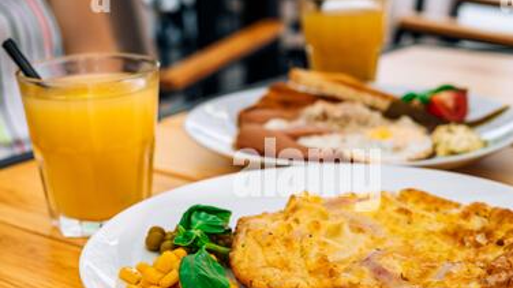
Does the glass of orange juice @ 92,134 have a width larger than 19 centimeters? Answer yes or no.
no

How long is it, the glass of orange juice @ 92,134, in cm?
about 11.9 centimeters

Of the green herb garnish @ 203,264 and the fried egg @ 378,141, which has the smaller depth?
the green herb garnish

The omelette is how far from the camera, in cm?
about 59.8 centimeters

between the glass of orange juice @ 92,134 and the second white plate @ 227,109 which is further from camera
the second white plate

